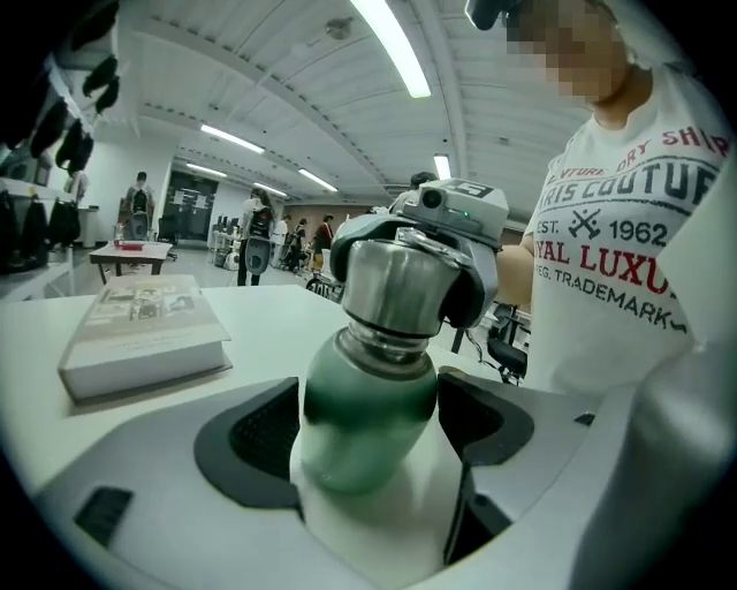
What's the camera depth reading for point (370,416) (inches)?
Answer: 3.0
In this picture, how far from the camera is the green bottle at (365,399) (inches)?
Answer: 3.0
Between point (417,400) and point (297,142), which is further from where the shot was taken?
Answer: point (297,142)
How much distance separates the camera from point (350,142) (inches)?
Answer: 97.7
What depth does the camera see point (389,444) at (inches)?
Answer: 3.2
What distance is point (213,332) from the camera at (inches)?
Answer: 5.5
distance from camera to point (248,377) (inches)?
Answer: 6.0
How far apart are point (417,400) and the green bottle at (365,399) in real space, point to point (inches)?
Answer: 1.1
